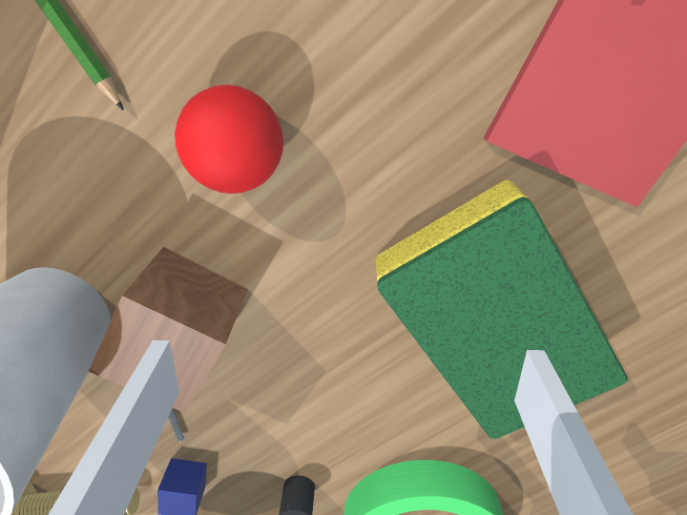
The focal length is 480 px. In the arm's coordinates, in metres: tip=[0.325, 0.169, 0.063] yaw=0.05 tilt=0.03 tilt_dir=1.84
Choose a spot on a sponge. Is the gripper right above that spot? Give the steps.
Sponge: at (495, 305)
Where the gripper would land: (352, 185)
Gap right in the picture ≈ 0.062 m
Gap up in the picture ≈ -0.042 m
Picture right, in the arm's axes = (cos(yaw), sin(yaw)) = (cos(0.05), sin(0.05)) = (0.999, 0.050)
Picture up, in the arm's axes = (-sin(yaw), cos(yaw)) = (-0.050, 0.999)
Move = gap right × picture right + gap up × picture up = 0.062 × (0.999, 0.050) + (-0.042) × (-0.050, 0.999) = (0.064, -0.039) m
Goal = tip + move = (0.325, 0.169) + (0.064, -0.039) = (0.389, 0.130) m
Distance to move = √(0.064² + (-0.039)²) = 0.075 m
Lined up (within 0.02 m)? 0.075 ≥ 0.02, so no
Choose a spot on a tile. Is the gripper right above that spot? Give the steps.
Tile: at (602, 94)
Where the gripper would land: (352, 185)
Gap right in the picture ≈ 0.095 m
Gap up in the picture ≈ 0.040 m
Picture right, in the arm's axes = (cos(yaw), sin(yaw)) = (cos(0.05), sin(0.05)) = (0.999, 0.050)
Picture up, in the arm's axes = (-sin(yaw), cos(yaw)) = (-0.050, 0.999)
Move = gap right × picture right + gap up × picture up = 0.095 × (0.999, 0.050) + 0.040 × (-0.050, 0.999) = (0.093, 0.045) m
Goal = tip + move = (0.325, 0.169) + (0.093, 0.045) = (0.418, 0.214) m
Distance to move = √(0.093² + 0.045²) = 0.103 m
Lined up (within 0.02 m)? 0.103 ≥ 0.02, so no
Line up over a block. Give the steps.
Block: at (174, 315)
Where the gripper would land: (352, 185)
Gap right in the picture ≈ -0.070 m
Gap up in the picture ≈ -0.043 m
Picture right, in the arm's axes = (cos(yaw), sin(yaw)) = (cos(0.05), sin(0.05)) = (0.999, 0.050)
Picture up, in the arm's axes = (-sin(yaw), cos(yaw)) = (-0.050, 0.999)
Move = gap right × picture right + gap up × picture up = -0.070 × (0.999, 0.050) + (-0.043) × (-0.050, 0.999) = (-0.068, -0.046) m
Goal = tip + move = (0.325, 0.169) + (-0.068, -0.046) = (0.257, 0.123) m
Distance to move = √((-0.068)² + (-0.046)²) = 0.082 m
Lined up already (within 0.02 m)? 0.082 ≥ 0.02, so no
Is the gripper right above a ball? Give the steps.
Ball: at (229, 139)
Where the gripper would land: (352, 185)
Gap right in the picture ≈ -0.042 m
Gap up in the picture ≈ 0.027 m
Picture right, in the arm's axes = (cos(yaw), sin(yaw)) = (cos(0.05), sin(0.05)) = (0.999, 0.050)
Picture up, in the arm's axes = (-sin(yaw), cos(yaw)) = (-0.050, 0.999)
Move = gap right × picture right + gap up × picture up = -0.042 × (0.999, 0.050) + 0.027 × (-0.050, 0.999) = (-0.043, 0.025) m
Goal = tip + move = (0.325, 0.169) + (-0.043, 0.025) = (0.282, 0.194) m
Distance to move = √((-0.043)² + 0.025²) = 0.050 m
Lined up (within 0.02 m)? 0.050 ≥ 0.02, so no
